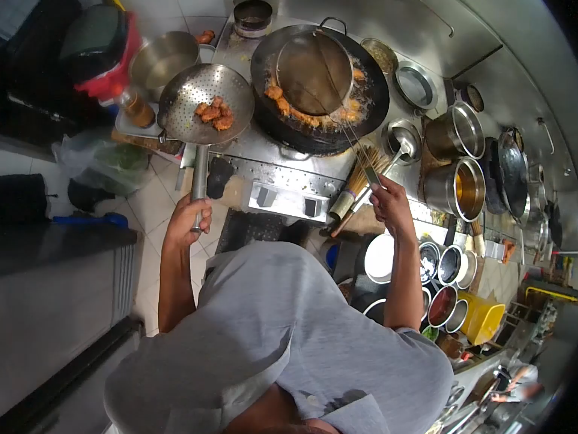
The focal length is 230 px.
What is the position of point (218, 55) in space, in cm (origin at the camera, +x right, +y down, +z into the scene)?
(-24.7, -61.5, 68.9)

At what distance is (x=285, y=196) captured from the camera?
2.378ft

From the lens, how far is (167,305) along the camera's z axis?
1.297 feet

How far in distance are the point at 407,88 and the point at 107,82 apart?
127.1cm

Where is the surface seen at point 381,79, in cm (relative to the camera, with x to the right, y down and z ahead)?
(33.7, -45.8, 64.5)

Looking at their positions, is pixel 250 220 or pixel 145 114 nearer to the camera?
pixel 145 114

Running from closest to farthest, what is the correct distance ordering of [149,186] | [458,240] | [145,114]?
[145,114], [458,240], [149,186]

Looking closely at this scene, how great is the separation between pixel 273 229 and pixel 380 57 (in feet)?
3.588

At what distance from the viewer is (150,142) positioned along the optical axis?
69.6 centimetres

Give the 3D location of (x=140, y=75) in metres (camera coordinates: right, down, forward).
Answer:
(-0.530, -0.525, 0.597)

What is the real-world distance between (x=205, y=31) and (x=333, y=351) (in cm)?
144.8

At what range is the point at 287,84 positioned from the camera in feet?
2.015

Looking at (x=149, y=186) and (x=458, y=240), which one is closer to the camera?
(x=458, y=240)

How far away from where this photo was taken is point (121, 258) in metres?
0.983

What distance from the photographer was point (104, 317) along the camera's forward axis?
34.55 inches

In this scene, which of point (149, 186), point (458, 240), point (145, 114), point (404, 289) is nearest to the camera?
point (404, 289)

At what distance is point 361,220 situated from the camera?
742 millimetres

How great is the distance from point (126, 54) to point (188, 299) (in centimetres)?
96.9

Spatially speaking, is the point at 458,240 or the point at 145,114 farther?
the point at 458,240

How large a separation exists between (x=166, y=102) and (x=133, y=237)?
39.73 inches

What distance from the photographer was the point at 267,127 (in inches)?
28.94

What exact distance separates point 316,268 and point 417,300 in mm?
238

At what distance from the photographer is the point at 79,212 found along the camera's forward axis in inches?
42.23
